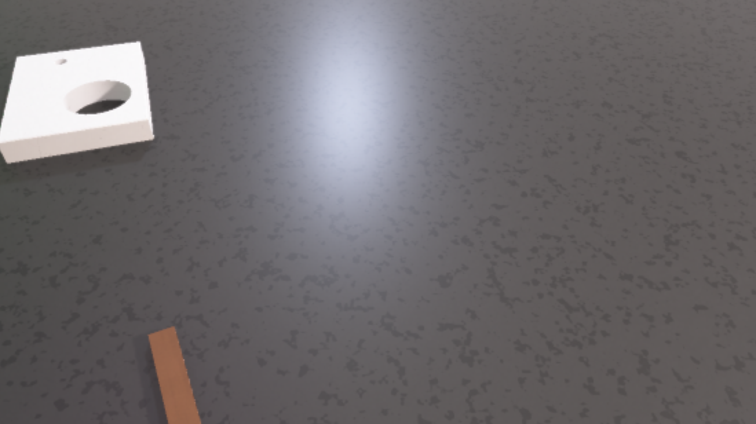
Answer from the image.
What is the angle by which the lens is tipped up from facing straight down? 47 degrees.
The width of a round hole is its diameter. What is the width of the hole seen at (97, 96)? 3 cm.
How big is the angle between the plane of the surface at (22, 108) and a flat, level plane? 0 degrees.
